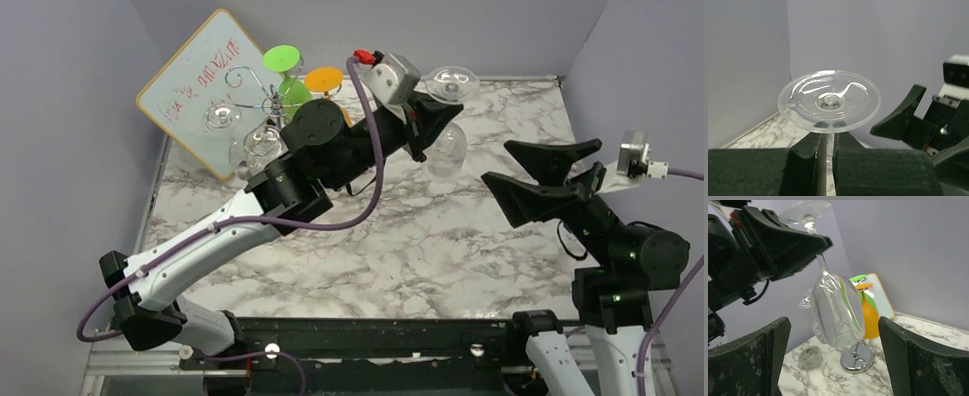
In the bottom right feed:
will need to grip the tape roll near [810, 356], how wide is it
Use inches.
My estimate is 4 inches.

Please report the distance between the lens and the tape roll near [810, 356]. Use inches.
Around 29 inches.

